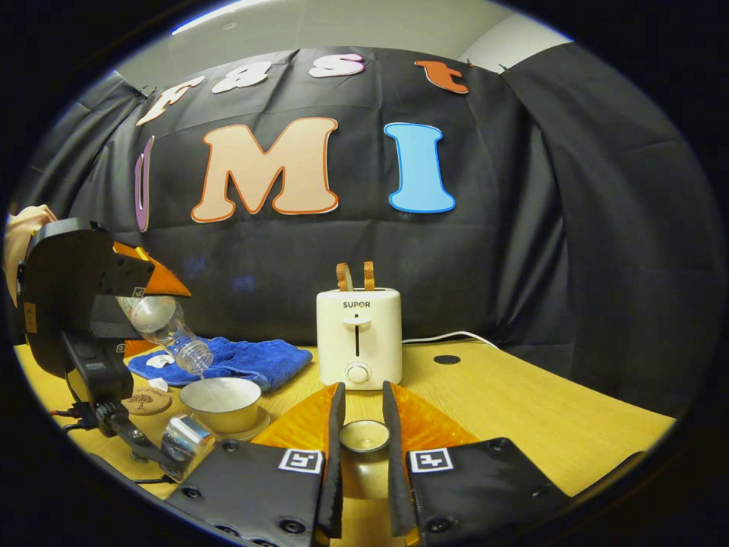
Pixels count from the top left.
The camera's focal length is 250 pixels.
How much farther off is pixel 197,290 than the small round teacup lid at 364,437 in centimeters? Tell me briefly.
45.8 cm more distance.
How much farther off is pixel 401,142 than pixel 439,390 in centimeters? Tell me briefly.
24.4 cm more distance.
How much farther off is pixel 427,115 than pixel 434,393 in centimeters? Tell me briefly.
26.7 cm more distance.
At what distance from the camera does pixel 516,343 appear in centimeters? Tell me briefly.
Looks like 58.8 cm.
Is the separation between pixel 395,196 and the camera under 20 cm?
no
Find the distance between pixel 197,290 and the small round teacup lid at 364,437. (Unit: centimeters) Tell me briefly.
Estimated: 64.2 cm.
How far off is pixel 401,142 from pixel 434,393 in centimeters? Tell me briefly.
They're about 66.4 cm apart.
